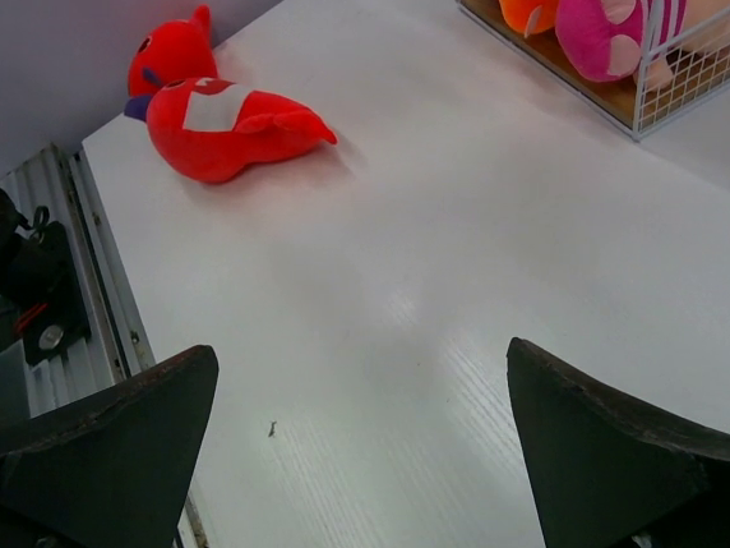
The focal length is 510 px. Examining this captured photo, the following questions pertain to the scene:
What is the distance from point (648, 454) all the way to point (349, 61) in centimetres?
61.0

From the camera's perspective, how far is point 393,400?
36.4 centimetres

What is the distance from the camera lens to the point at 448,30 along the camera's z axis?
1.893 ft

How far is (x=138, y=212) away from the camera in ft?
1.940

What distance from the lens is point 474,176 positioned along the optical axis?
1.475ft

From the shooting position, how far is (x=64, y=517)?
0.256 ft

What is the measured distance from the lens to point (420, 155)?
48.6 cm

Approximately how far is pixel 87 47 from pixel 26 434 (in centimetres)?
76.5

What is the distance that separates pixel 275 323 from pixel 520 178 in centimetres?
24.5

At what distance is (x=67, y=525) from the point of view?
0.257 feet

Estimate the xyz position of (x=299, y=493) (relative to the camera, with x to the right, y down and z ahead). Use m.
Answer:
(-0.046, 0.155, 0.351)

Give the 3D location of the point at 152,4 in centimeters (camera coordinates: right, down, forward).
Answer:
(-28.9, -36.7, 69.8)

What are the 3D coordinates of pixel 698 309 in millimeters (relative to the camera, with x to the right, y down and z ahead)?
(221, 24, 325)

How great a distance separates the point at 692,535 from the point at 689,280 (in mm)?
333

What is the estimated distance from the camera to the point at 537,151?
441mm

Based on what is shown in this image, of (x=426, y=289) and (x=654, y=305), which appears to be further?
(x=426, y=289)

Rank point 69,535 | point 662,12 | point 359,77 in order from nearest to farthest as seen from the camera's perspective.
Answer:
1. point 69,535
2. point 662,12
3. point 359,77

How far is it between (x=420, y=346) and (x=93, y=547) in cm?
30.7

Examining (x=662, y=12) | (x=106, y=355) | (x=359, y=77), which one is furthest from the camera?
(x=359, y=77)

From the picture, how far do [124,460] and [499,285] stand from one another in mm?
326

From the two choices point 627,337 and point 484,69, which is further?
point 484,69

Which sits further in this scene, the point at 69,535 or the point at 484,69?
the point at 484,69

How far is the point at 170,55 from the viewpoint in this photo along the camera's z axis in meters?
0.580
